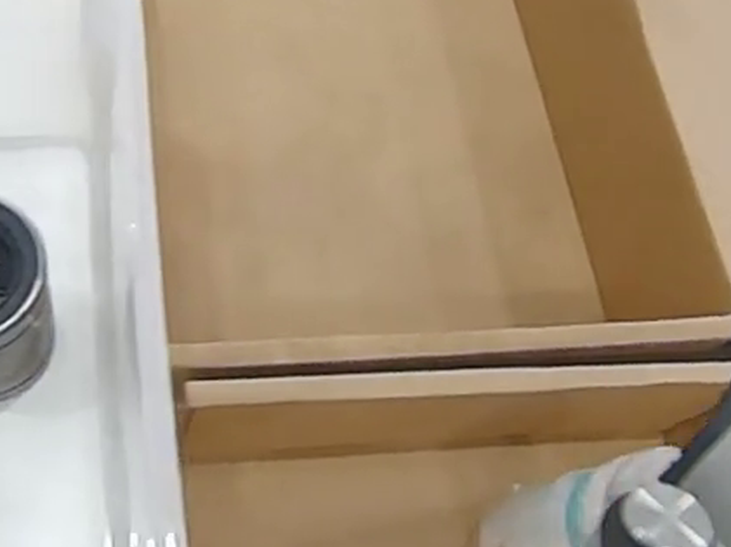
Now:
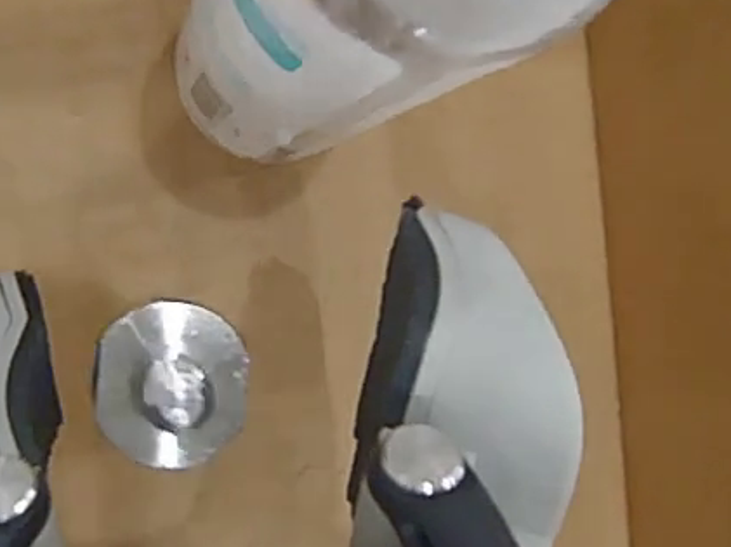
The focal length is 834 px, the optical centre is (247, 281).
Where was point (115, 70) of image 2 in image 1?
out of view
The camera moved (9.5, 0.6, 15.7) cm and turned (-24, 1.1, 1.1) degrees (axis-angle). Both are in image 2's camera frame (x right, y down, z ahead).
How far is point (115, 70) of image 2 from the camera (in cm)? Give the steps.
Same point in image 1: out of view, so can't triangulate
Depth by eye ≈ 16.7 cm
